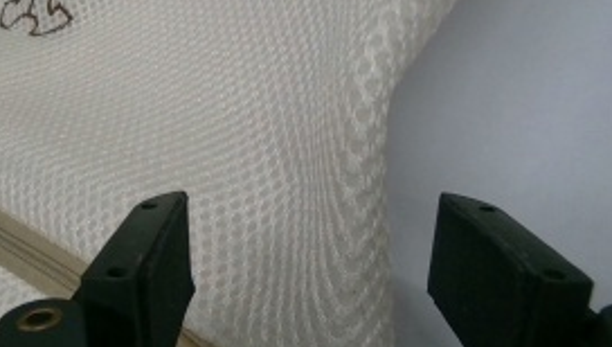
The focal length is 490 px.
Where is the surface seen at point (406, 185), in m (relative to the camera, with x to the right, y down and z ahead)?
(0.027, 0.004, 0.138)

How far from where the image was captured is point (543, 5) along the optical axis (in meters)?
0.164

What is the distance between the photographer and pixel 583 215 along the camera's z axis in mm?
125

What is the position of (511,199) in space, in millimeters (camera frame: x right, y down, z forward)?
(53, 7, 130)

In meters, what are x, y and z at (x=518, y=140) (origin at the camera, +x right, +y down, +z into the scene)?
(0.058, -0.009, 0.139)

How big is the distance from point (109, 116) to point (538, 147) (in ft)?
0.447

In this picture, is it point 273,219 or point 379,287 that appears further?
point 273,219

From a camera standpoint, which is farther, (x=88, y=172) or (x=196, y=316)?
(x=88, y=172)

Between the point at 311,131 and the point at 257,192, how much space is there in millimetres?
23

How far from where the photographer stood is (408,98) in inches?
6.02

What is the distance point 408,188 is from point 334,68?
4.1 cm

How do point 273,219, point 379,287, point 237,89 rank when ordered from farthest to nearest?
point 237,89 > point 273,219 > point 379,287

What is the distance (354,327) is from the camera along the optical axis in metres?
0.090

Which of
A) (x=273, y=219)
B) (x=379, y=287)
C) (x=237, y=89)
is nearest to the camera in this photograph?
(x=379, y=287)

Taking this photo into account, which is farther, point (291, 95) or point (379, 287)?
point (291, 95)

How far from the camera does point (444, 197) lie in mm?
99

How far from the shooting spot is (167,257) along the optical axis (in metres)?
0.078

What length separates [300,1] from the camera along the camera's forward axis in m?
0.169

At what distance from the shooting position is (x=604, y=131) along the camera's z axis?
13.7 cm

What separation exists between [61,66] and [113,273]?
14.6cm

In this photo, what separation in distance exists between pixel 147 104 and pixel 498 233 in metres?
0.127

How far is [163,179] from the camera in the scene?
5.74 inches

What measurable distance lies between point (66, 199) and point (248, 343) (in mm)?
82
